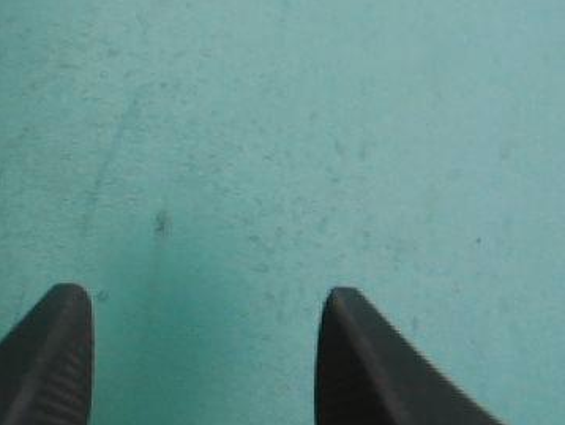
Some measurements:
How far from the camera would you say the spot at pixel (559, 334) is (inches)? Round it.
14
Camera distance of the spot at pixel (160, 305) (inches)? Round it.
13
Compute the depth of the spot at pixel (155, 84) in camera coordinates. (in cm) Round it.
33
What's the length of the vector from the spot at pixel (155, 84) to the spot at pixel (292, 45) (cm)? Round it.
6
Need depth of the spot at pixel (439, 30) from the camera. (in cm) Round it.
35
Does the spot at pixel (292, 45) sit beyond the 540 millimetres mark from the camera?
no
